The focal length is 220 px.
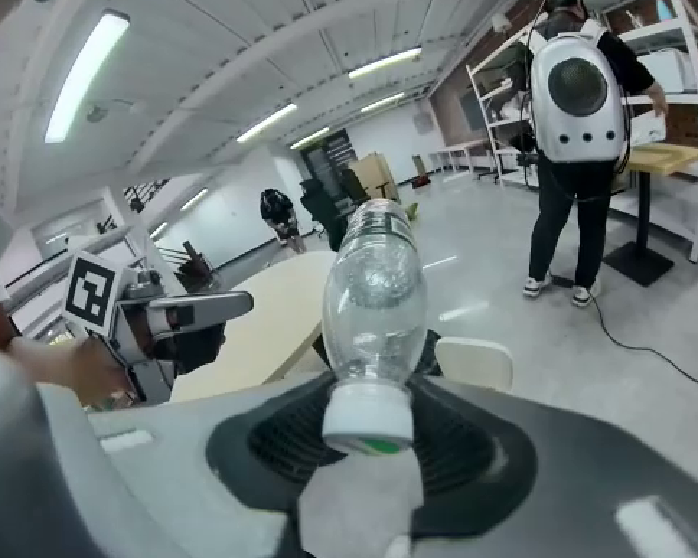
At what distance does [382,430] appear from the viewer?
0.238 feet

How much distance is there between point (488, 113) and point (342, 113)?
351.2 cm

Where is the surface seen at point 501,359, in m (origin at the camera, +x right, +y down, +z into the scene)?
(0.309, 0.170, 0.374)

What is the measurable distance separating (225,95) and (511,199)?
394.5 centimetres

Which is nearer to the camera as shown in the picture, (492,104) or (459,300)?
(459,300)

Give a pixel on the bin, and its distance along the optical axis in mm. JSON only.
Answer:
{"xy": [476, 365], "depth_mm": 427}

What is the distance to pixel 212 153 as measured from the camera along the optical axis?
3.844 m

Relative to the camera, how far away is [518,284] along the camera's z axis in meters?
1.165

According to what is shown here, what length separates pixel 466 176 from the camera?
407.3 centimetres

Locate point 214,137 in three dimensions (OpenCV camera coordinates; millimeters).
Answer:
(-2453, -2468, 3216)

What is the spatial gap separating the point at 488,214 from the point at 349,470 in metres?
2.678

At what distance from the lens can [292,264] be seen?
3.474 ft

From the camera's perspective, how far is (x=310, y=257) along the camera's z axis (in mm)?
1024

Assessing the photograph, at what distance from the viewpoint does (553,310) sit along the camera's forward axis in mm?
887

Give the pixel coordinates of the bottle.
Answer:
(372, 283)

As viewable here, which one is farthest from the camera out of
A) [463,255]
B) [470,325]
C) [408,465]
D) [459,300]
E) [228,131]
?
[228,131]

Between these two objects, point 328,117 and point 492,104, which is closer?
point 492,104

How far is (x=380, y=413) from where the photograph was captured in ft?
0.248

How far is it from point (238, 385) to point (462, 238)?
2177 millimetres
